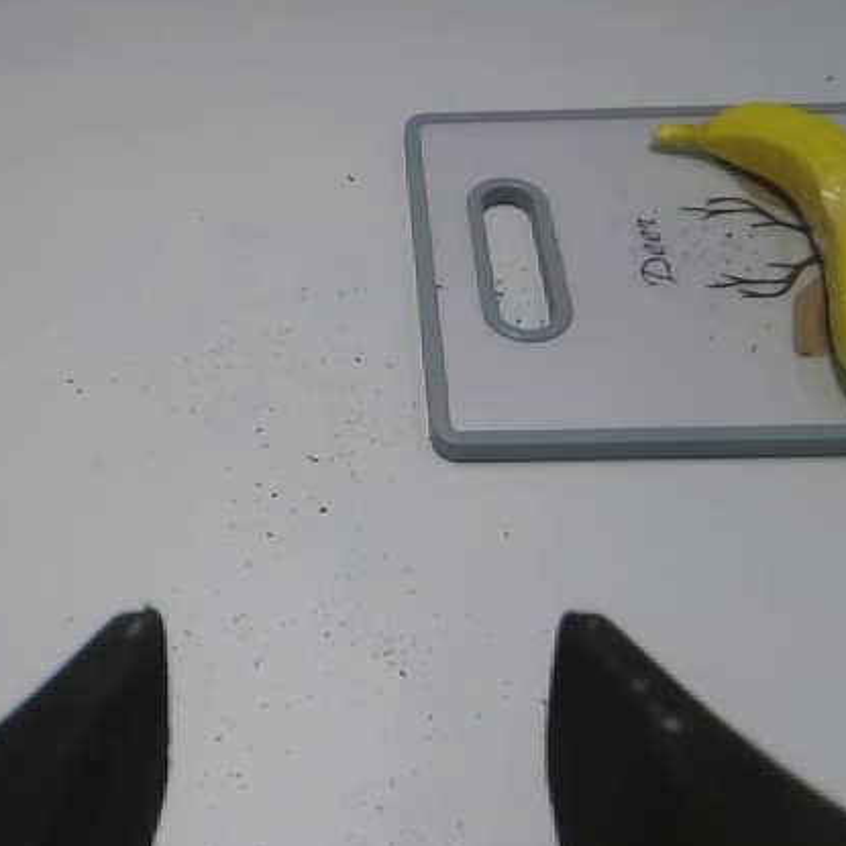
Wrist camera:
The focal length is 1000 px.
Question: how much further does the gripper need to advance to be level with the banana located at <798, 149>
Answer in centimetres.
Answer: 38.3

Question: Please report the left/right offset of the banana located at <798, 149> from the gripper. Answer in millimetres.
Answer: 208 to the right

